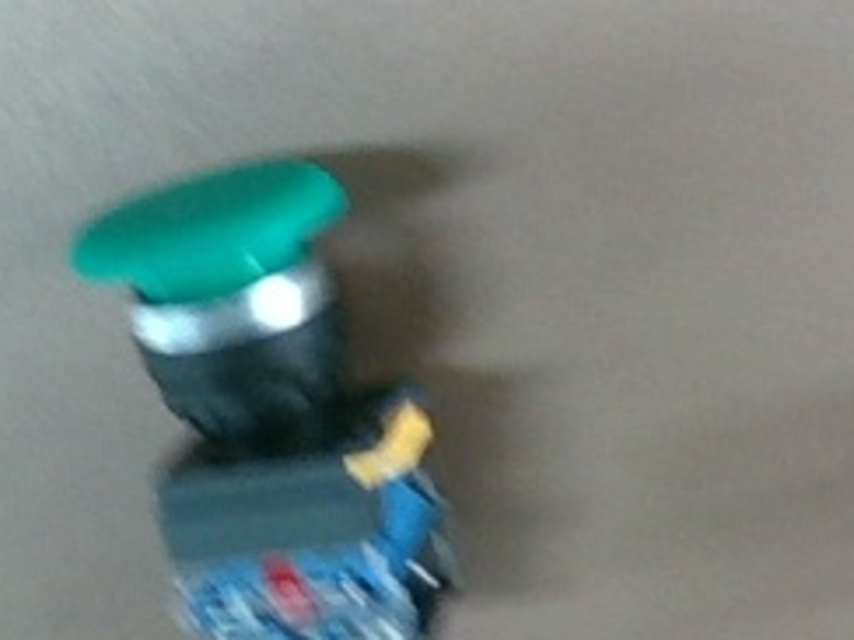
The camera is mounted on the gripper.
camera to the glossy domed green button at 187,243 distance pls
Use inches. Just the number. -> 7.3
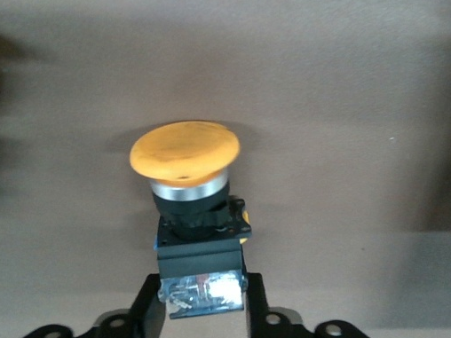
camera to the yellow-orange-capped button at 179,154 distance pls
Use inches. Just the number. -> 4.6
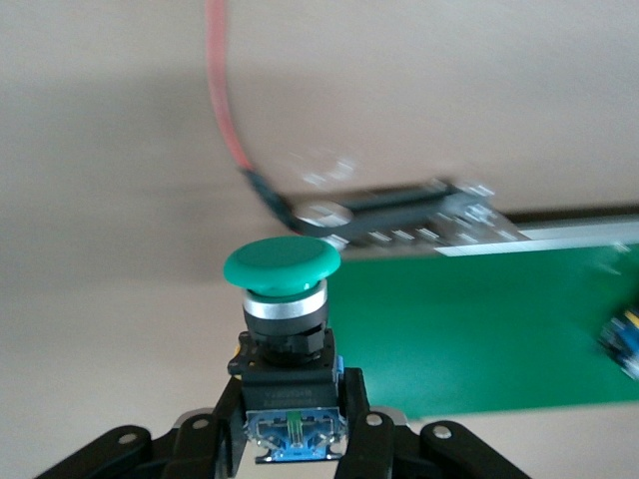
camera to the glossy domed green button at 285,264 distance pls
Use inches. Just the number. -> 4.8
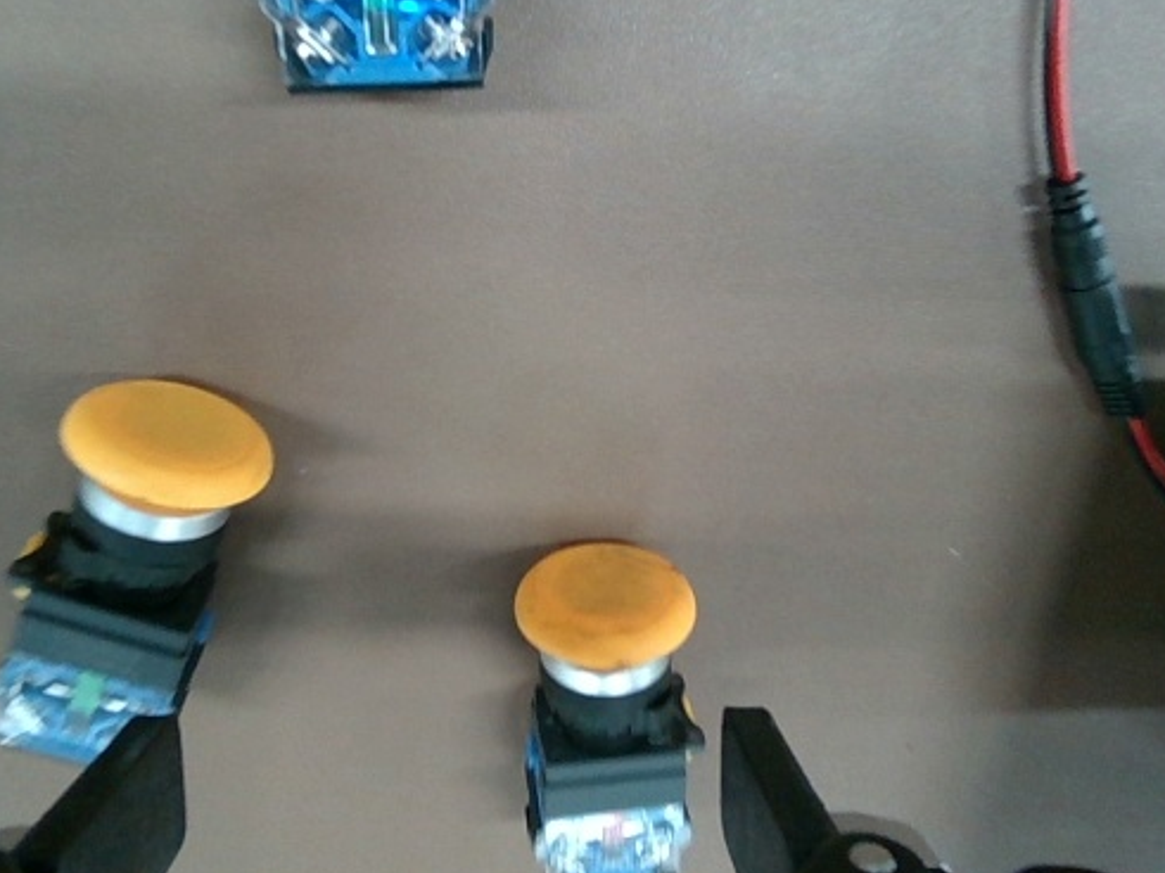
camera to the yellow-capped button at 606,606 distance pls
Use inches. Just the number. -> 7.7
